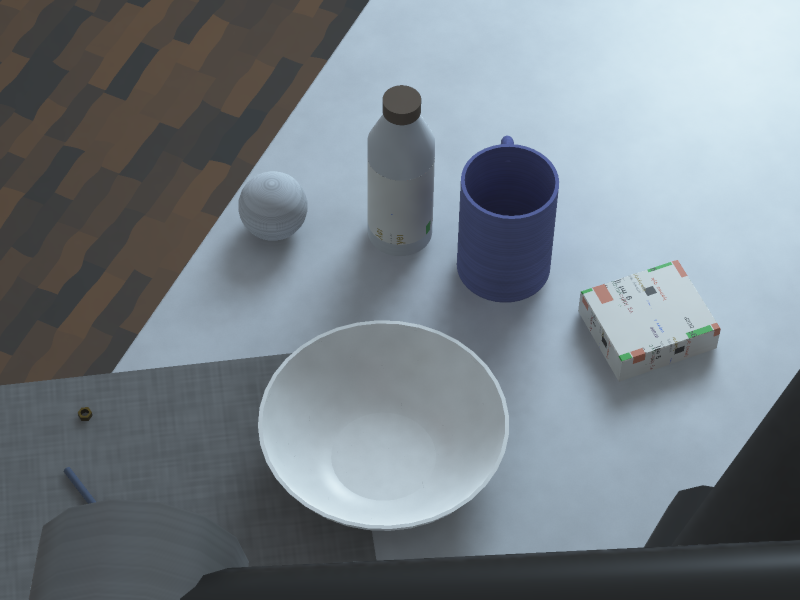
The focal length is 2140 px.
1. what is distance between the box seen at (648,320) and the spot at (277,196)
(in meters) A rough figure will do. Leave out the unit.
0.3
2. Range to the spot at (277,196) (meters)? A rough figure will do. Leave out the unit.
1.7
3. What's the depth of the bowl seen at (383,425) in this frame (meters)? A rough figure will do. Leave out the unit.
1.7
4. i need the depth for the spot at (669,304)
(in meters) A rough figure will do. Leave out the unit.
1.7
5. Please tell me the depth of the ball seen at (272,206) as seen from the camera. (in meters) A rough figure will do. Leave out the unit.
1.7
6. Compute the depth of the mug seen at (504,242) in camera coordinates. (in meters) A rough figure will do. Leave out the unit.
1.7
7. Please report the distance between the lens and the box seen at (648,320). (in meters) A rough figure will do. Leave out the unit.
1.7
